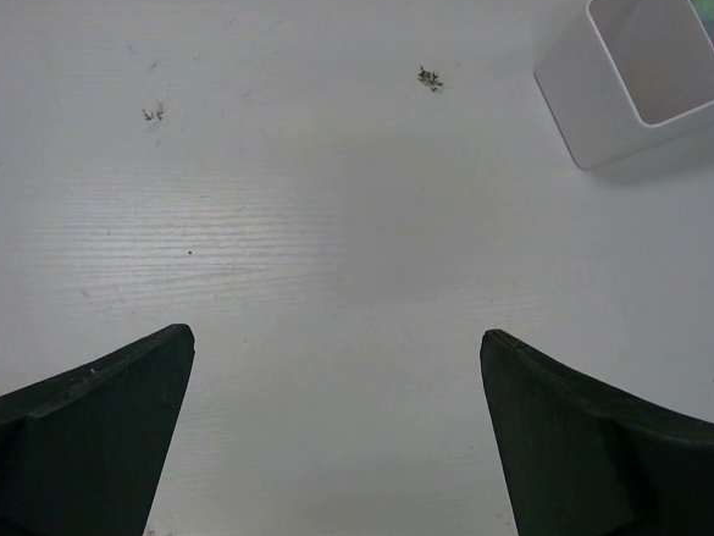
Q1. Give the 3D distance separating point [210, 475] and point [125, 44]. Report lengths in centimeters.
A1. Roughly 29.3 cm.

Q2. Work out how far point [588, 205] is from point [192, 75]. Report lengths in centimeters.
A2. Estimated: 30.1 cm.

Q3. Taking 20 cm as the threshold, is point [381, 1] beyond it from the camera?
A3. Yep.

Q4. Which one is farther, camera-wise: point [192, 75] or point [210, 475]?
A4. Point [192, 75] is more distant.

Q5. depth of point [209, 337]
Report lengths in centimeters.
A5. It's 30.0 cm away.

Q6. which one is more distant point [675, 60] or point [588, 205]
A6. My answer is point [588, 205].

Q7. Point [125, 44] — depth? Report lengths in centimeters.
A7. It's 32.9 cm away.

